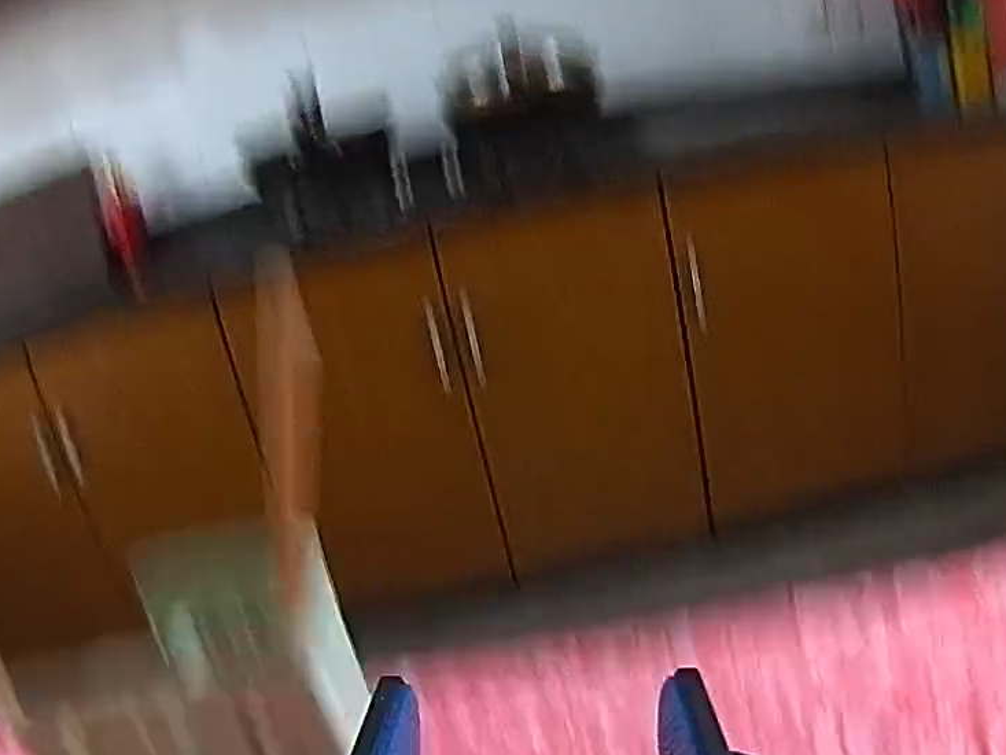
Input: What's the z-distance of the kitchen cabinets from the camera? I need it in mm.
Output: 1452 millimetres
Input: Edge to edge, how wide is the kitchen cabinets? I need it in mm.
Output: 385 millimetres
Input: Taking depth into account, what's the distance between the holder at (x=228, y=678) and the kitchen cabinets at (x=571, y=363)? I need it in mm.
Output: 1232 millimetres
